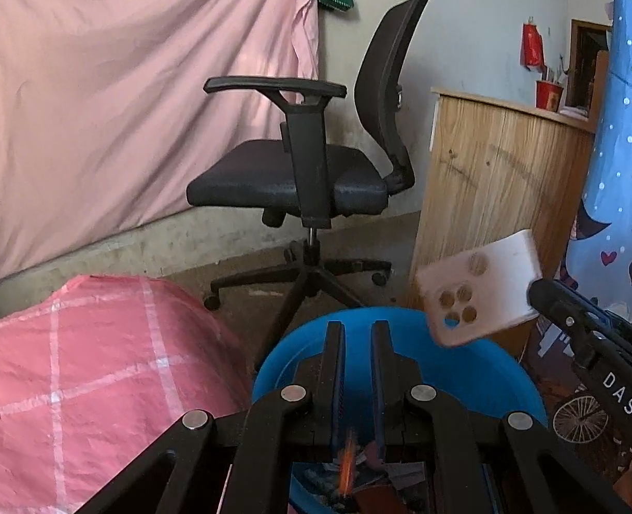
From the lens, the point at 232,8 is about 78.6 centimetres away.
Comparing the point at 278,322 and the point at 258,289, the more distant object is the point at 258,289.
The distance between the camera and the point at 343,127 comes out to 124.3 centimetres.
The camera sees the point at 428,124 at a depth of 147.8 centimetres.
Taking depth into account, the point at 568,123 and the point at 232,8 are 101.6 centimetres apart.
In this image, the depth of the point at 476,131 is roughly 52.1 centimetres.
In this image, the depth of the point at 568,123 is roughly 35.2 centimetres.
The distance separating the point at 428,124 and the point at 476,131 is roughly 109.0 centimetres.
